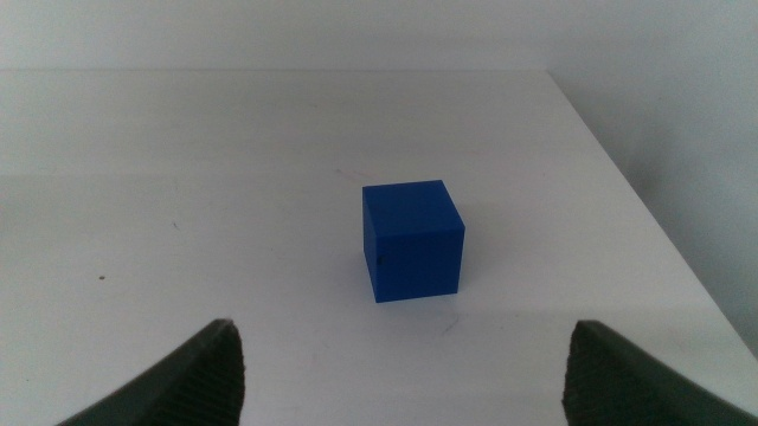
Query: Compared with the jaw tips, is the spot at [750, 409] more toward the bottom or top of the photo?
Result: Bottom
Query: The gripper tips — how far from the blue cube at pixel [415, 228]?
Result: Approximately 0.172m
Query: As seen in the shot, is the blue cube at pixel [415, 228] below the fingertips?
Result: No
